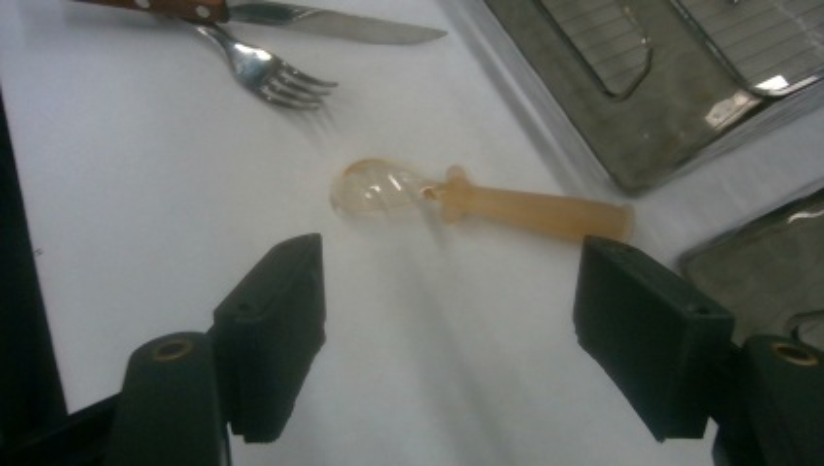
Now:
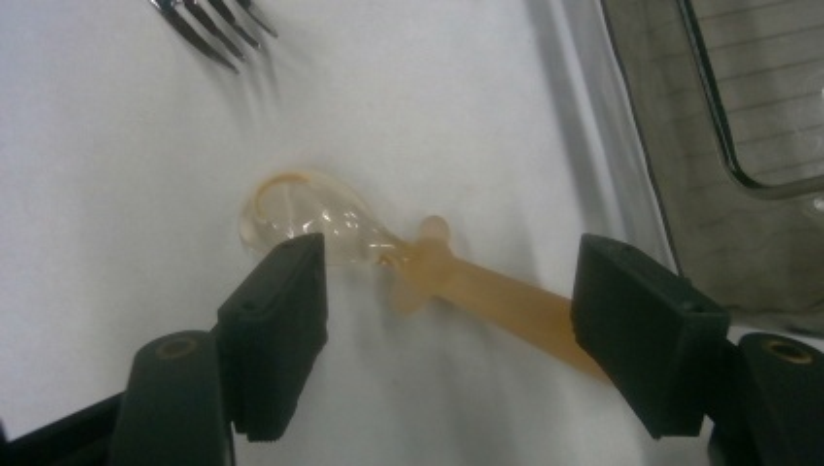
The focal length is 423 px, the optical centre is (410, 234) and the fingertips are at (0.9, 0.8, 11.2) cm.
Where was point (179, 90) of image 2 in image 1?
[275, 134]
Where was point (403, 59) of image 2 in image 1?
[406, 92]
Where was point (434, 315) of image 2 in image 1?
[467, 223]
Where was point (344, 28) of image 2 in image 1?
[367, 82]
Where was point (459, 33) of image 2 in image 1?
[435, 72]
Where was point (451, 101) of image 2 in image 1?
[442, 108]
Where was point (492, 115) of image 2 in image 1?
[468, 110]
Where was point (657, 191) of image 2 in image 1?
[578, 130]
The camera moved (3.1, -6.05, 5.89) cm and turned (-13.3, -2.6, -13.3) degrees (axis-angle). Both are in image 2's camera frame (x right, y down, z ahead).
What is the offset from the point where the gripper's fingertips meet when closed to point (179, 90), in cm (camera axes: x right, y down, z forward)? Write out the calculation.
Same point in image 1: (275, 134)
Lens distortion: small
Corrected for the turn = (275, 134) rotated by (13.3, 2.6, 13.3) degrees = (325, -5)
Shift in x = 325 − 179 = 146 px
Pixels from centre = 325 − 410 = -85 px
Depth = (focal length × move right − pixels from centre × move ahead) / shift = (423 × 3.1 − (-85) × 5.89) / 146 = (1311.3 − (-500.65)) / 146 = 1811.95 / 146 = 12.4 cm
Right of the camera = (x − centre x) × depth / focal length = (179 − 410) × 12.4 / 423 = -6.8 cm
Down from the camera = (y − centre y) × depth / focal length = (90 − 234) × 12.4 / 423 = -4.2 cm
Offset = (right, down, depth) − fingertips = (-6.8, -4.2, 12.4) − (0.9, 0.8, 11.2) = (-7.7, -5.0, 1.2) cm
Would closing now pinch that exact spot? no
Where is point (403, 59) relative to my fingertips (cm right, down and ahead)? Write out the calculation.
Same point in image 1: (406, 92)
Lens distortion: small
Corrected for the turn = (406, 92) rotated by (13.3, 2.6, 13.3) degrees = (475, -23)
Shift in y = -23 − 59 = -82 px
Pixels from centre = -23 − 234 = -257 px
Depth = (focal length × move down − pixels from centre × move ahead) / shift = (423 × (-6.05) − (-257) × 5.89) / (-82) = (-2559.15 − (-1513.73)) / (-82) = -1045.42 / (-82) = 12.7 cm
Right of the camera = (x − centre x) × depth / focal length = (403 − 410) × 12.7 / 423 = -0.2 cm
Down from the camera = (y − centre y) × depth / focal length = (59 − 234) × 12.7 / 423 = -5.3 cm
Offset = (right, down, depth) − fingertips = (-0.2, -5.3, 12.7) − (0.9, 0.8, 11.2) = (-1.1, -6.1, 1.5) cm
Would closing now pinch that exact spot? no
